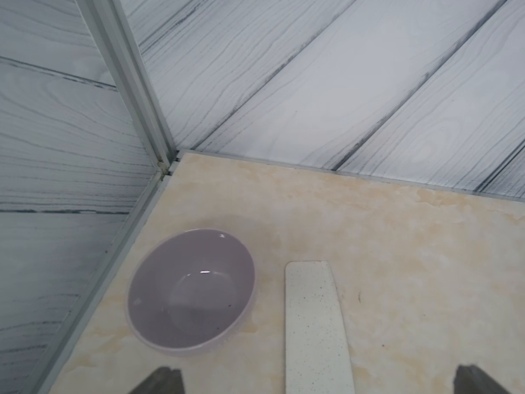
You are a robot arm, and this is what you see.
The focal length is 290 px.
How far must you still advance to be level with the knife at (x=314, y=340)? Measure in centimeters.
14.1 cm.
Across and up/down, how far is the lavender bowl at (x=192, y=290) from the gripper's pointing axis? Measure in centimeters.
11.7 cm to the left and 13.4 cm down.
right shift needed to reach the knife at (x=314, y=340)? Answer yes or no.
Yes.
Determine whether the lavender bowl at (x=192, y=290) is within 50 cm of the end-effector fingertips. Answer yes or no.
Yes.
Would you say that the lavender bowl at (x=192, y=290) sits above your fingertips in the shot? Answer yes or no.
Yes.
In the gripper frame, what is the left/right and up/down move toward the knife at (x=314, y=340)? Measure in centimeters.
1.3 cm to the right and 16.5 cm down.
